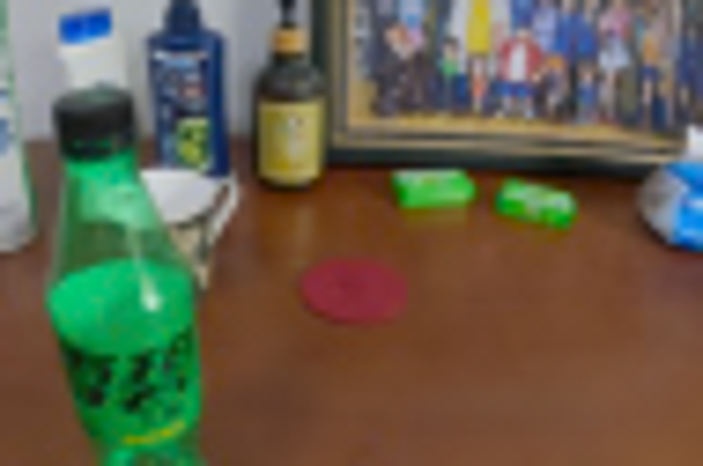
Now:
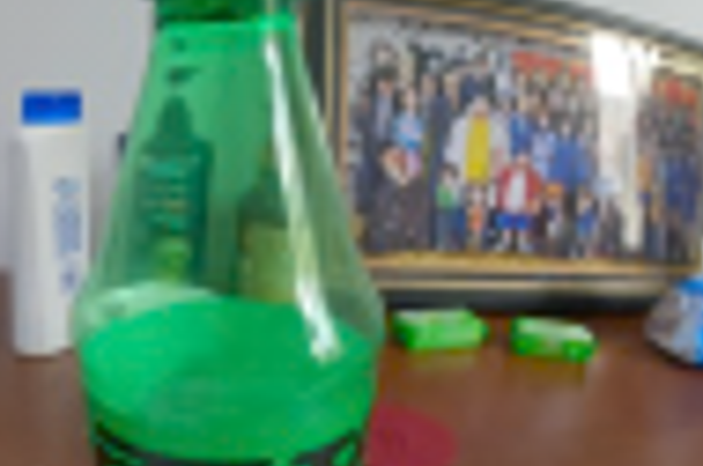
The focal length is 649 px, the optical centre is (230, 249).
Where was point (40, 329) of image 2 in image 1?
hidden
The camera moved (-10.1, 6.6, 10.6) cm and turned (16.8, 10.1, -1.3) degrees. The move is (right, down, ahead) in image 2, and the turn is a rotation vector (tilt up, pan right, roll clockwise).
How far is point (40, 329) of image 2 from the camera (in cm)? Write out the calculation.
Match in image 1: hidden, so can't triangulate
Depth ~ 49.5 cm
